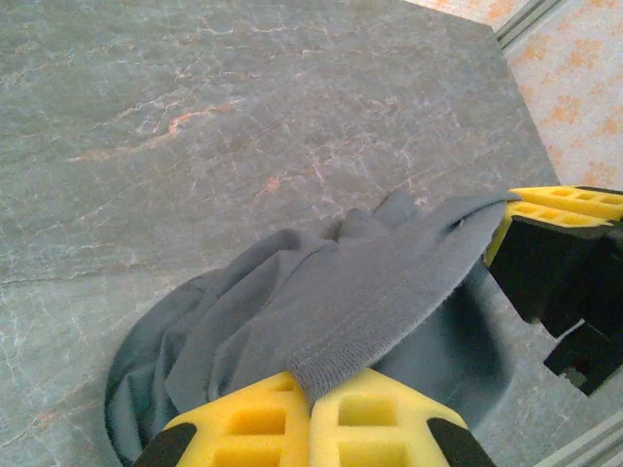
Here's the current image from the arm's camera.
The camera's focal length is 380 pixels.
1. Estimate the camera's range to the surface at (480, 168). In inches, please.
22.8in
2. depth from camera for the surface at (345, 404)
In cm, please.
7.1cm
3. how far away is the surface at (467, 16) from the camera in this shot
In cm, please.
72.1cm
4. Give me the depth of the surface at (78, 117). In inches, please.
13.3in
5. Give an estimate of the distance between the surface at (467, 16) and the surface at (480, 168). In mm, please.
348mm
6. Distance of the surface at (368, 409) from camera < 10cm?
Yes
